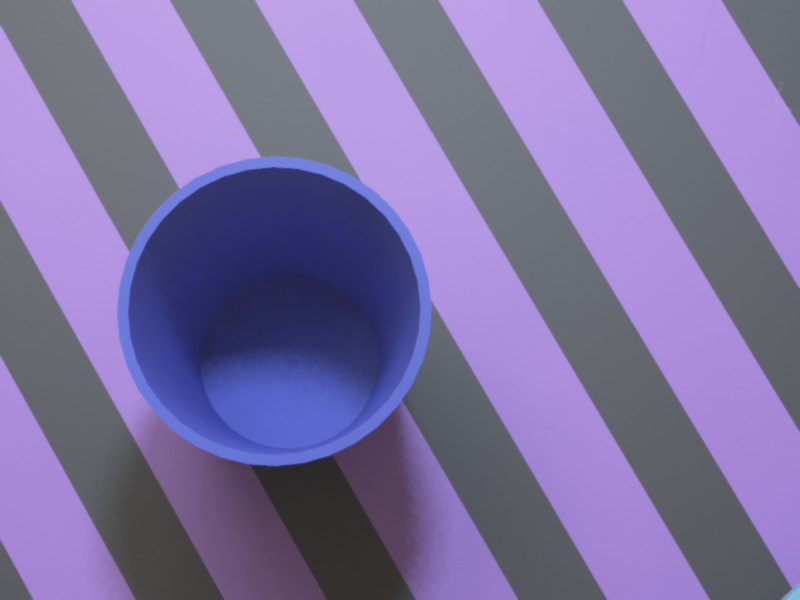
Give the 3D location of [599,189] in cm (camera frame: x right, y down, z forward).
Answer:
(6.2, -3.4, 84.0)

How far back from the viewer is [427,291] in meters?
0.743

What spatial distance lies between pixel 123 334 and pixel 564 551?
0.162 metres

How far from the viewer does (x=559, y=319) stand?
833 mm

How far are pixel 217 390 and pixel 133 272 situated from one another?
0.089 metres

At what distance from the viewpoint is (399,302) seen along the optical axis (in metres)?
0.776

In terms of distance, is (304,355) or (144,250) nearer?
(144,250)

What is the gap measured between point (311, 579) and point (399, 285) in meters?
0.104

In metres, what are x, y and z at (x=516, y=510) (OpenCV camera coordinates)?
(0.035, 0.064, 0.822)

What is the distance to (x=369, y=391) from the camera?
82.5cm

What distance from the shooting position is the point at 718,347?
32.71 inches

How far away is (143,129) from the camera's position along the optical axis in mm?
845

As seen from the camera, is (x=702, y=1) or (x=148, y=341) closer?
(x=148, y=341)

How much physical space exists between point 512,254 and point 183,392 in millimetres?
116

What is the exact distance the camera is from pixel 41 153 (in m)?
0.844

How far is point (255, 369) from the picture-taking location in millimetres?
826

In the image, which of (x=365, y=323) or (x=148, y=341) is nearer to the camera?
(x=148, y=341)
